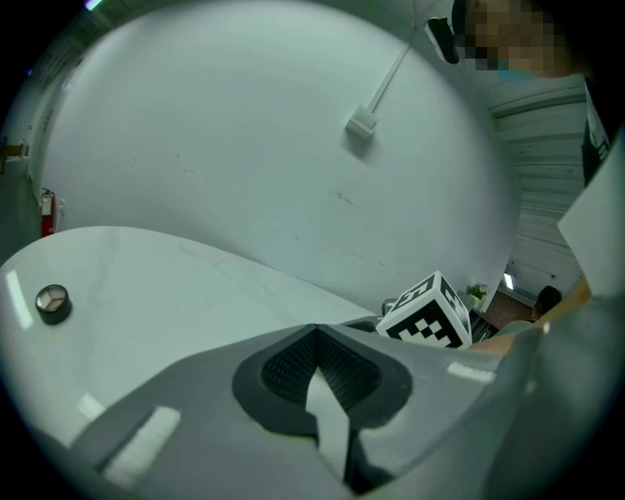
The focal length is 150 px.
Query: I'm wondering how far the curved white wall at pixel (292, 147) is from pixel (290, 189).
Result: Approximately 13.2 centimetres.
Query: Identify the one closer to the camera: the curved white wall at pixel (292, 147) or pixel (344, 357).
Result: Pixel (344, 357) is closest.
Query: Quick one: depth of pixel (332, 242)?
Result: I'd say 47.7 centimetres.
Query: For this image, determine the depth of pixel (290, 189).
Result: 41.8 centimetres.
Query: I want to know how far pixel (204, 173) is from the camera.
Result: Close to 36.0 centimetres.
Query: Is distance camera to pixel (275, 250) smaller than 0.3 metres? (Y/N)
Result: N
